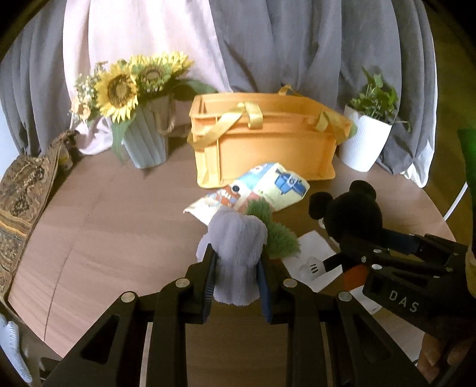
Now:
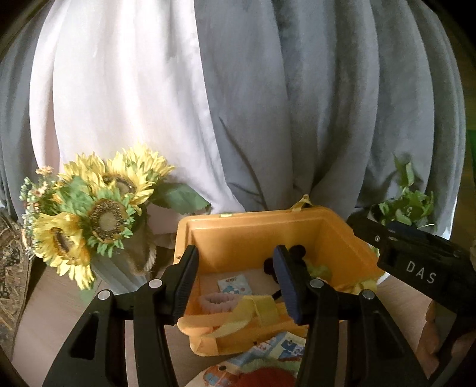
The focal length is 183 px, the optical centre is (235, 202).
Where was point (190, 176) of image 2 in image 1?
[203, 74]
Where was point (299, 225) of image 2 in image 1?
[285, 105]
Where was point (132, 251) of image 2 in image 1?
[160, 110]
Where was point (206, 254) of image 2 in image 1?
hidden
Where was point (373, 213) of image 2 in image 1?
[347, 104]
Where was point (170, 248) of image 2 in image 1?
[184, 137]
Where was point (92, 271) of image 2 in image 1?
[137, 100]
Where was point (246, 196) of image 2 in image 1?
hidden
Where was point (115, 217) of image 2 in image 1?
[159, 72]
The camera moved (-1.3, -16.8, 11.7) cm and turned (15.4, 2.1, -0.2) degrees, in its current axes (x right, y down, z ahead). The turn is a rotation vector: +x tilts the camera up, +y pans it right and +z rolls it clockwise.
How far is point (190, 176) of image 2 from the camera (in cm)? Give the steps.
In image 1: (203, 74)
Lens distortion: too large to triangulate
Depth: about 33.5 cm
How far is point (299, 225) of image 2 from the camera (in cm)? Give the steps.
In image 1: (285, 105)
Lens distortion: too large to triangulate
Depth: about 33.2 cm
